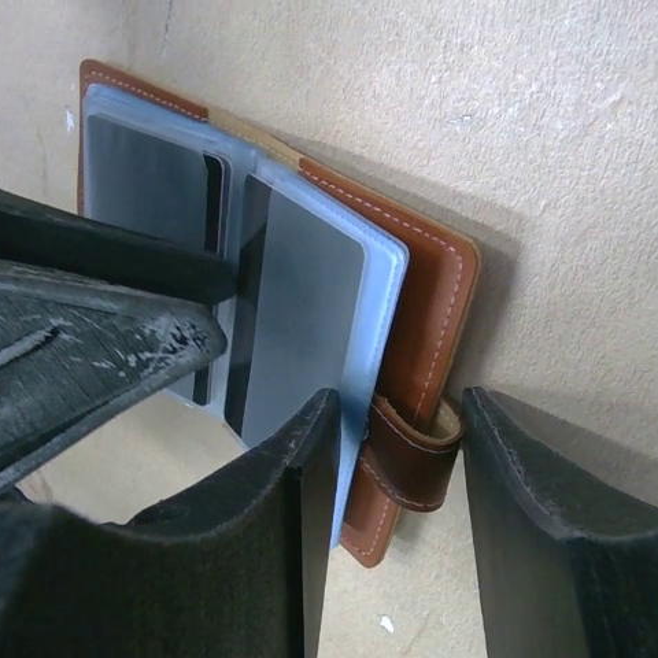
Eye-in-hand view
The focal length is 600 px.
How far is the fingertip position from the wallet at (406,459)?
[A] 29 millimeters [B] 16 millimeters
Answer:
[B] 16 millimeters
